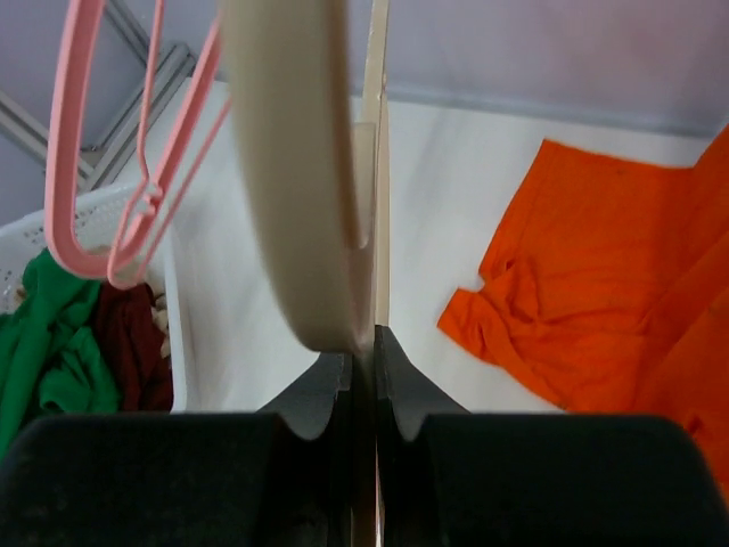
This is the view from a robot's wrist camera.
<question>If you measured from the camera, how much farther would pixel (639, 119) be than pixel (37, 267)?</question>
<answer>Around 14.2 cm</answer>
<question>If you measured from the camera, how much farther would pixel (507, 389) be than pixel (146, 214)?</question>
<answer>Around 17.8 cm</answer>
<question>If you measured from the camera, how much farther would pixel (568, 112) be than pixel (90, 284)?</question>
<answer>Around 15.5 cm</answer>
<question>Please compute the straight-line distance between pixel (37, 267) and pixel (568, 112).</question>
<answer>Around 70.9 cm</answer>
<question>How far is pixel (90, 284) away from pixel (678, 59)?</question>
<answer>Around 73.6 cm</answer>
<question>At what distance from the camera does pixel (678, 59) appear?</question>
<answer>Around 53.4 cm</answer>
